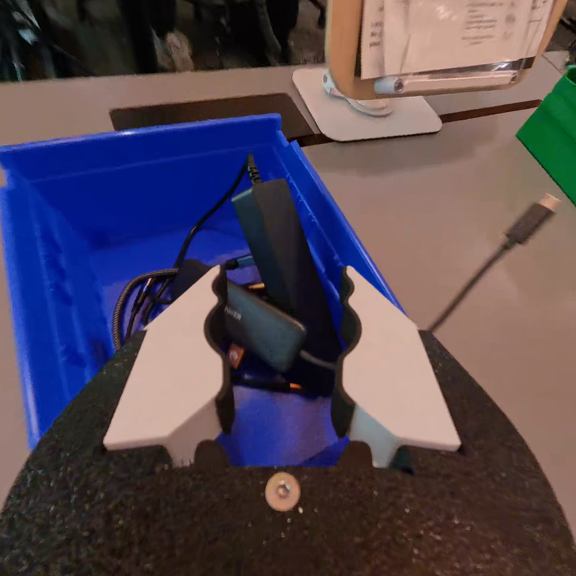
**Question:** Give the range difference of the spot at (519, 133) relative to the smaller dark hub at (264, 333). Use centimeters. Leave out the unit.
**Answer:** 31.2

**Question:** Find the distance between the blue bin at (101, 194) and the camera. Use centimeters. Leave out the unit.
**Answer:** 24.5

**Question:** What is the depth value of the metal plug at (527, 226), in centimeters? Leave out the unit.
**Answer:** 16.6

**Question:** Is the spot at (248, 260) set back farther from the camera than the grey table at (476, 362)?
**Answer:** No.

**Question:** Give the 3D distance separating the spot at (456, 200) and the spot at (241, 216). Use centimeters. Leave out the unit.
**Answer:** 35.9

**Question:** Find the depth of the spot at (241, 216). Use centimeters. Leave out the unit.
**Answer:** 19.8

